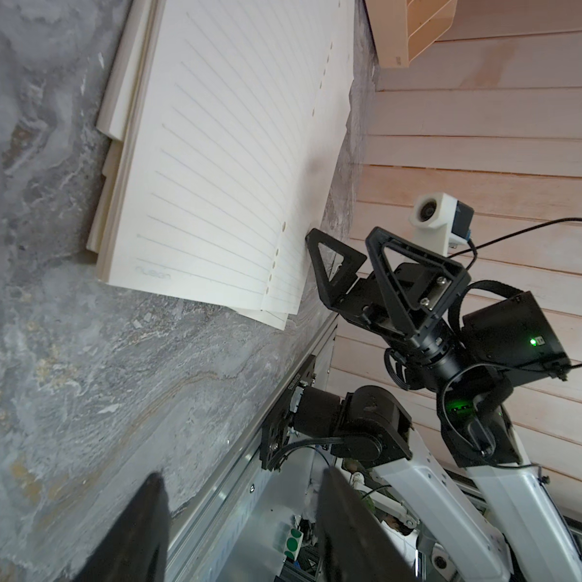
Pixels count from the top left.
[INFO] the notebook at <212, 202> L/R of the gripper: left
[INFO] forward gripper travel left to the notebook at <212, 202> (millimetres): 106
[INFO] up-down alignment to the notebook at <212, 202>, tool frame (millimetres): up 53
